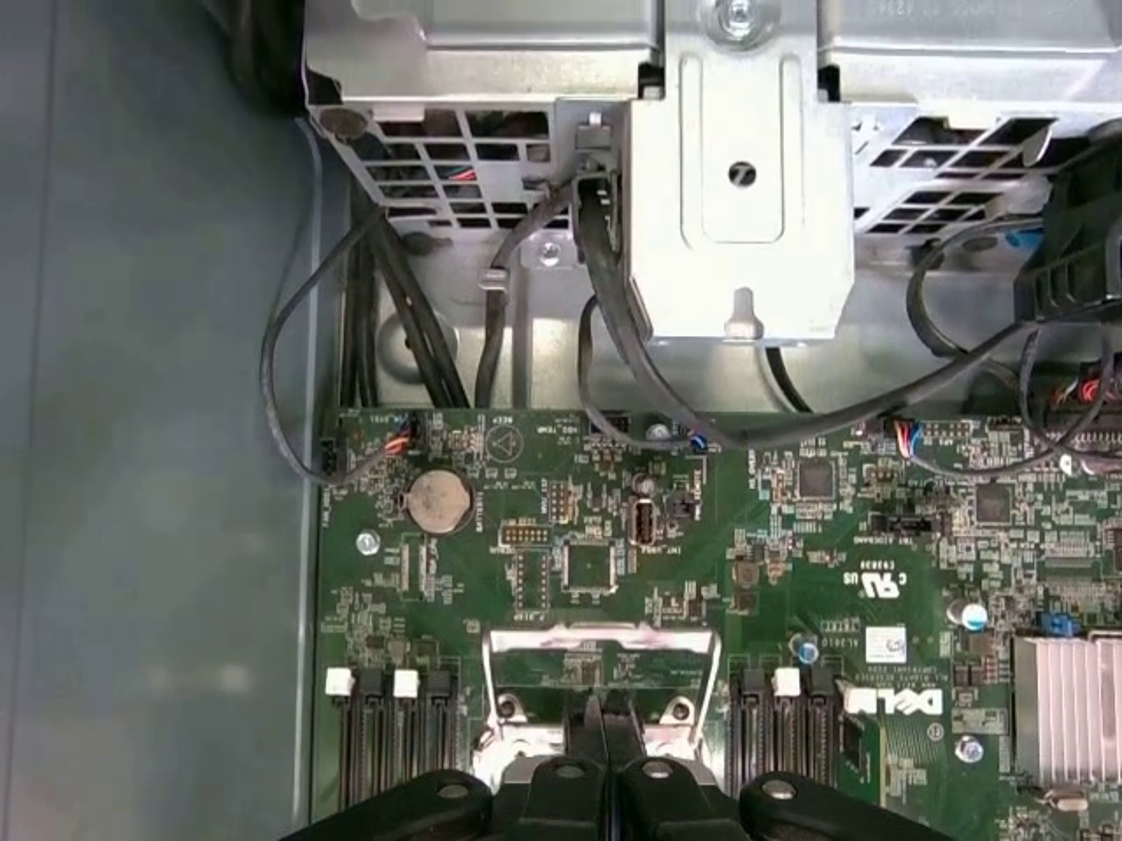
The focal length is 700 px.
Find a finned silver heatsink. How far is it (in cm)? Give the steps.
Location: (1065, 678)
Edge pixels: (1067, 640), (1067, 782)
Apparent size = 782 - 640 = 142 px
Real size ≈ 4.4 cm
Depth = focal length * real size / apparent size = 700 * 4.4 / 142 = 21.7 cm
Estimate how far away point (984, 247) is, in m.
0.241
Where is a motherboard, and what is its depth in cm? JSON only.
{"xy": [870, 626], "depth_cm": 22.2}
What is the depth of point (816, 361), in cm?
24.1
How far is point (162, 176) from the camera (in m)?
0.137
